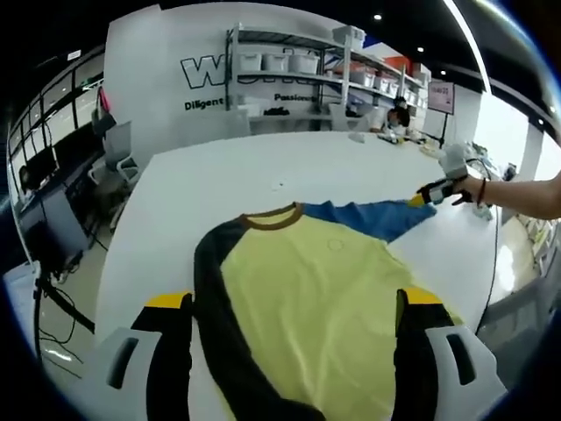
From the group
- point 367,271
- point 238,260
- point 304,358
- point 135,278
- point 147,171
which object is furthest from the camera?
point 147,171

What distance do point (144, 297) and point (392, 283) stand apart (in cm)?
34.2

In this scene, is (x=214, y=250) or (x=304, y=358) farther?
(x=214, y=250)

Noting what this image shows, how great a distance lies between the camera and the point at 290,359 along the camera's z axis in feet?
0.423

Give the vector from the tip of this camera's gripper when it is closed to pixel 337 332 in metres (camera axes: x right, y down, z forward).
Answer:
(0.049, 0.057, 0.009)

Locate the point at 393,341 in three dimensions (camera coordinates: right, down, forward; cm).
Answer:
(9.4, 11.4, 11.1)

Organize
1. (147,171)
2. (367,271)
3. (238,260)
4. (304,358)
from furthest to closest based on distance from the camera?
1. (147,171)
2. (238,260)
3. (367,271)
4. (304,358)

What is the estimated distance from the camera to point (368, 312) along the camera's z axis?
0.135m

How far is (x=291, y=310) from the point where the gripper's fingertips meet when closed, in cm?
5.6

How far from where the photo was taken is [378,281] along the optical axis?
150 millimetres

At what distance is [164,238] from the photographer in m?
0.272

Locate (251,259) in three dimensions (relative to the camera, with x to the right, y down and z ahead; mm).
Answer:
(-38, 55, 204)

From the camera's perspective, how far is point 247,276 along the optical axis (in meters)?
0.192

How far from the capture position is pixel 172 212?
30.5 centimetres

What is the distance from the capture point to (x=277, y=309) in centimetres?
16.2

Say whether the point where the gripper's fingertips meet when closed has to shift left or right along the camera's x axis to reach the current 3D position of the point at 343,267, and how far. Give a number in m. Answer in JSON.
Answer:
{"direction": "right", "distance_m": 0.059}

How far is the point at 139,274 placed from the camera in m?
0.241

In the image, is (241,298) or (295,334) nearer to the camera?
(295,334)

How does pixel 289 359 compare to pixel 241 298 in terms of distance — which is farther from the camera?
pixel 241 298

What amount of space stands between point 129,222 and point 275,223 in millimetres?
418

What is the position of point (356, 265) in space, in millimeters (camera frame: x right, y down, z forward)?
(69, 53, 166)

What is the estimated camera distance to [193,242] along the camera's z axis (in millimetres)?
244

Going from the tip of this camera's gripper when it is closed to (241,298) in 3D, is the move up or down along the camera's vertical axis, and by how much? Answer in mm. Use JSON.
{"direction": "down", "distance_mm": 43}

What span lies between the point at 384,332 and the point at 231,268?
0.175 metres

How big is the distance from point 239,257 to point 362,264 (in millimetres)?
136

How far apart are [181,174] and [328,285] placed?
15.20 inches

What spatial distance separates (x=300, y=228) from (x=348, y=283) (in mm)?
82
